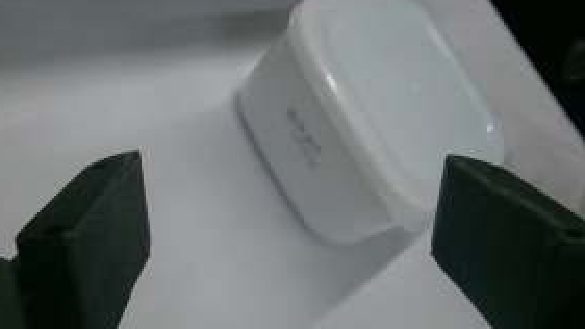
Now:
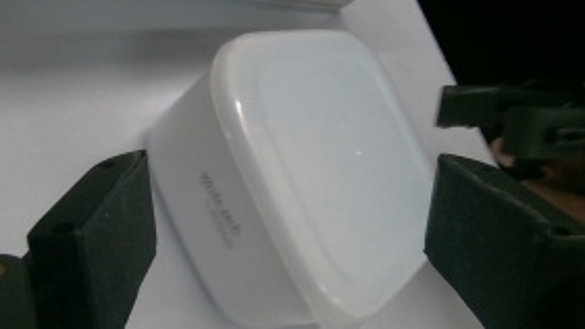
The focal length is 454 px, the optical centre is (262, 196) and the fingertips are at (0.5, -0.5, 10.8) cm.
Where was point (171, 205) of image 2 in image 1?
[261, 143]
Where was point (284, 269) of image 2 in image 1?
[362, 177]
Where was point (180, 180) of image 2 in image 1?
[268, 118]
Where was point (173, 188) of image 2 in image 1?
[262, 125]
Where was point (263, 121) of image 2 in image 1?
[335, 62]
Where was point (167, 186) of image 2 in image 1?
[256, 124]
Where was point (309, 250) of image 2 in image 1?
[382, 157]
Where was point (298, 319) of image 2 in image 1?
[382, 226]
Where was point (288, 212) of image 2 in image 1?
[361, 127]
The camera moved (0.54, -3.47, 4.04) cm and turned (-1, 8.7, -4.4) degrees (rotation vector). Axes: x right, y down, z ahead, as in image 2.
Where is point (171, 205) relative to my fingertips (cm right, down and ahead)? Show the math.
Same point in image 1: (261, 143)
Lens distortion: small
Without the rotation = (261, 143) rotated by (1, -8.7, 4.4) degrees = (196, 132)
Shift in y = 132 - 205 = -73 px
Pixels from centre = 132 - 196 = -64 px
Depth = (focal length · move down - pixels from centre · move ahead) / shift = (454 · (-3.47) - (-64) · 4.04) / (-73) = (-1575.38 - (-258.56)) / (-73) = -1316.82 / (-73) = 18.0 cm
Right of the camera = (x - centre x) · depth / focal length = (171 - 262) · 18.0 / 454 = -3.6 cm
Down from the camera = (y - centre y) · depth / focal length = (205 - 196) · 18.0 / 454 = 0.4 cm
Offset = (right, down, depth) - fingertips = (-3.6, 0.4, 18.0) - (0.5, -0.5, 10.8) = (-4.1, 0.9, 7.2) cm
Would closing now pinch that exact spot? no
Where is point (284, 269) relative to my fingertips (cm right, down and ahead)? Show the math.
Same point in image 1: (362, 177)
Lens distortion: small
Without the rotation = (362, 177) rotated by (1, -8.7, 4.4) degrees = (293, 175)
Shift in y = 175 - 269 = -94 px
Pixels from centre = 175 - 196 = -21 px
Depth = (focal length · move down - pixels from centre · move ahead) / shift = (454 · (-3.47) - (-21) · 4.04) / (-94) = (-1575.38 - (-84.84)) / (-94) = -1490.54 / (-94) = 15.9 cm
Right of the camera = (x - centre x) · depth / focal length = (284 - 262) · 15.9 / 454 = 0.8 cm
Down from the camera = (y - centre y) · depth / focal length = (269 - 196) · 15.9 / 454 = 2.6 cm
Offset = (right, down, depth) - fingertips = (0.8, 2.6, 15.9) - (0.5, -0.5, 10.8) = (0.3, 3.1, 5.1) cm
Would closing now pinch that exact spot? no
